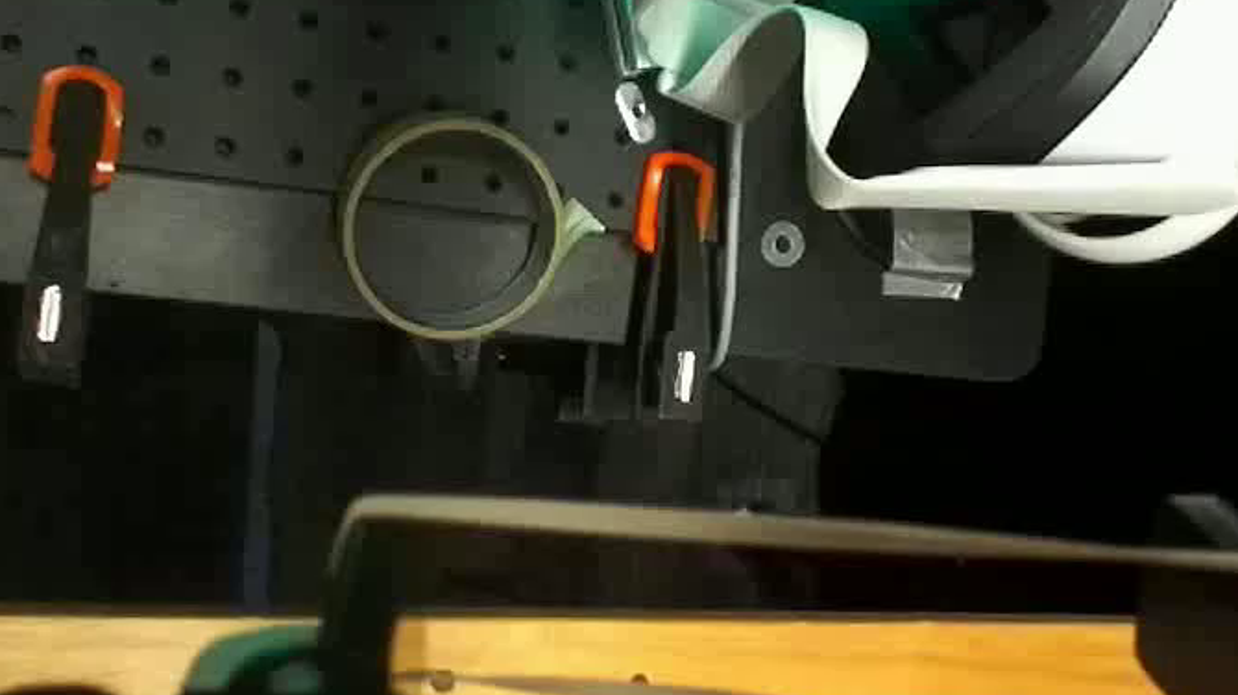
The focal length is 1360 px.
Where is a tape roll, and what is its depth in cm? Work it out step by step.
Location: (472, 320)
Opposite edges: (370, 305), (527, 148)
Span in the image = sqrt((527 - 370)**2 + (305 - 148)**2) = 222 px
Real span ~ 8.4 cm
Distance from the camera = focal length * real span / span in the image = 1360 * 8.4 / 222 = 51.5 cm
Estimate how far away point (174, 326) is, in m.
1.42
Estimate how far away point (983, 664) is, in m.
0.58
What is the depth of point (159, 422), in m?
1.42
